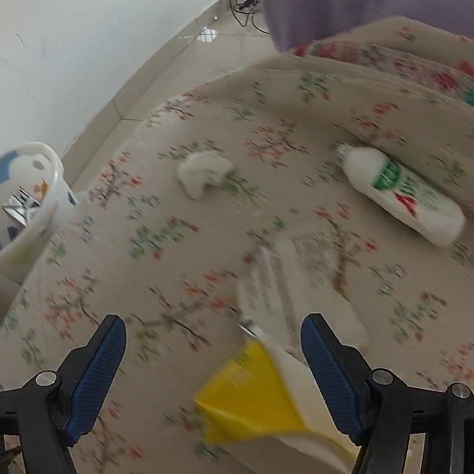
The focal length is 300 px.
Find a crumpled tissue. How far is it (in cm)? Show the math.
Position in the image: (203, 171)
Opposite edges: (182, 185), (222, 156)
Span in the image = √((222 - 182)² + (185 - 156)²) = 49 px
Actual span ≈ 4.0 cm
Depth = focal length × actual span / span in the image = 300 × 4.0 / 49 = 24.5 cm
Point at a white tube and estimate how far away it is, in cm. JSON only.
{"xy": [400, 195], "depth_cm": 18.7}
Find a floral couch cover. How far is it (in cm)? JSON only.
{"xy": [453, 337], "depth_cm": 15.7}
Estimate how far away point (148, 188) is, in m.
0.249
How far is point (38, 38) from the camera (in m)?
0.447
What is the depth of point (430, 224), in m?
0.172
